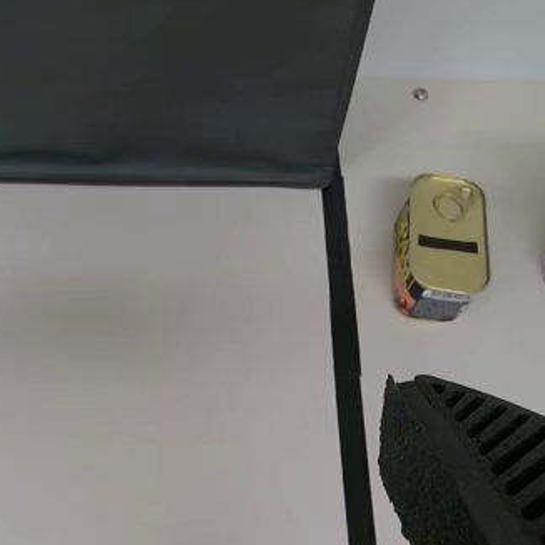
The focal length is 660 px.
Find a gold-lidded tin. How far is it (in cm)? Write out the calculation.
Location: (442, 228)
Endpoints: (442, 176), (442, 320)
Apparent size = 320 − 176 = 144 px
True size ≈ 10.7 cm
Distance = focal length × true size / apparent size = 660 × 10.7 / 144 = 49.0 cm
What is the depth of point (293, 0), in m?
0.390
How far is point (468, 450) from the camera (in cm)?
9.1
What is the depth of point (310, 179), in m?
0.531
